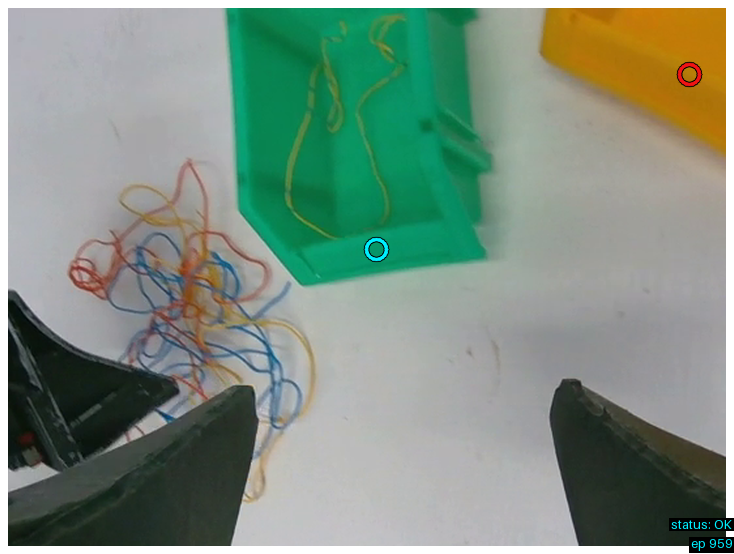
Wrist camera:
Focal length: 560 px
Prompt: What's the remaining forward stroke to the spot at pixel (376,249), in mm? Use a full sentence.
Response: In the gripper's forward direction, the gap from the tips to the spot at pixel (376,249) measures 149 mm.

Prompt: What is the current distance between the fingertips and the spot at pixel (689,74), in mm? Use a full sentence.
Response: Measured from the fingertips, the spot at pixel (689,74) is 188 mm away.

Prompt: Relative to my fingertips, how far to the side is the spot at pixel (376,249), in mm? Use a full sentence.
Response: The arm's lateral step to align the jaws with the spot at pixel (376,249) is 14 mm to the left.

